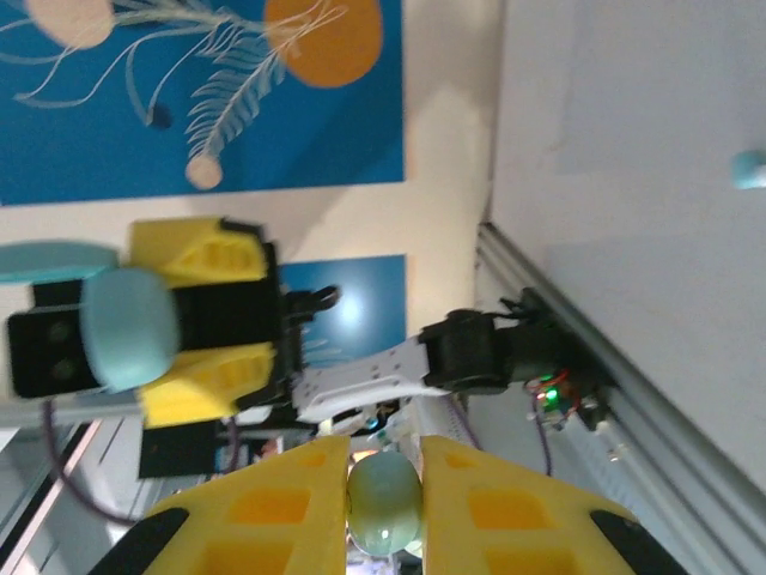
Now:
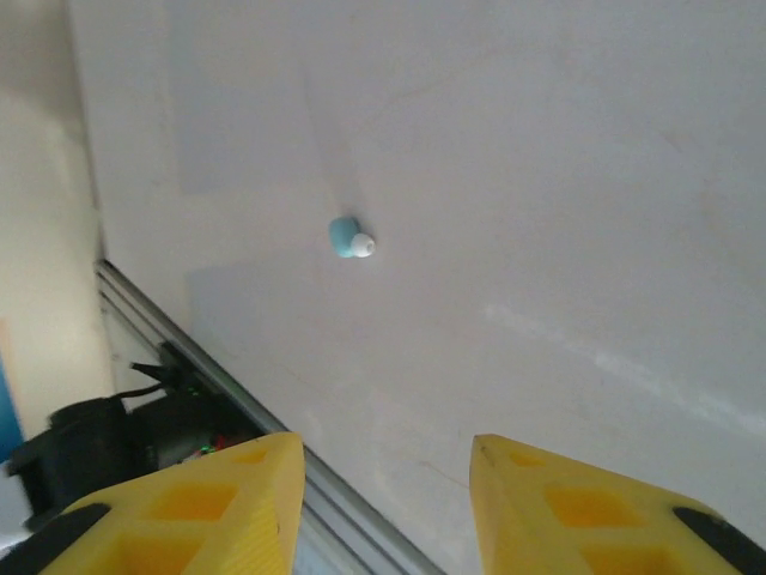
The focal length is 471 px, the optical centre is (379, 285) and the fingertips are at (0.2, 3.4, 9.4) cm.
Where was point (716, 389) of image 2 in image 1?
out of view
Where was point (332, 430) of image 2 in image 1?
[687, 371]
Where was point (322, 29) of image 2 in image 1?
out of view
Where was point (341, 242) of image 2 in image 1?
[741, 173]
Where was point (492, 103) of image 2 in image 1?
out of view
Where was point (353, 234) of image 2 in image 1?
[755, 165]
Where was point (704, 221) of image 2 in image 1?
out of view
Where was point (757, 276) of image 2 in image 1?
out of view
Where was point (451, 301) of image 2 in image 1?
out of view
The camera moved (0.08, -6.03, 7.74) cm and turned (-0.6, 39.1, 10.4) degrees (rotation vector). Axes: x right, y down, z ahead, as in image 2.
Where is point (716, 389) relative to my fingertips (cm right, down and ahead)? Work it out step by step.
Same point in image 1: out of view, so can't triangulate
Estimated depth ≈ 15.0 cm
Right of the camera ≈ 10.9 cm
Down from the camera ≈ 3.4 cm
Offset = (right, down, depth) − fingertips = (10.9, 3.4, 15.0) − (0.2, 3.4, 9.4) = (10.7, 0.0, 5.6) cm
Between the fingers? no
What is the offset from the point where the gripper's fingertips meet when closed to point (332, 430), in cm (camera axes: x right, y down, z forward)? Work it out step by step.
Same point in image 1: (687, 371)
Lens distortion: small
Without the rotation = (687, 371) rotated by (0.6, -39.1, -10.4) degrees = (339, 331)
Parallax in y = 331 − 430 = -99 px
Pixels from centre = 331 − 285 = 46 px
Depth = (focal length × move down − pixels from centre × move ahead) / parallax = (471 × (-6.03) − 46 × 7.74) / (-99) = (-2840.13 − 356.04) / (-99) = -3196.17 / (-99) = 32.3 cm
Right of the camera = (x − centre x) × depth / focal length = (332 − 379) × 32.3 / 471 = -3.2 cm
Down from the camera = (y − centre y) × depth / focal length = (430 − 285) × 32.3 / 471 = 9.9 cm
Offset = (right, down, depth) − fingertips = (-3.2, 9.9, 32.3) − (0.2, 3.4, 9.4) = (-3.4, 6.5, 22.9) cm
Between the fingers? no
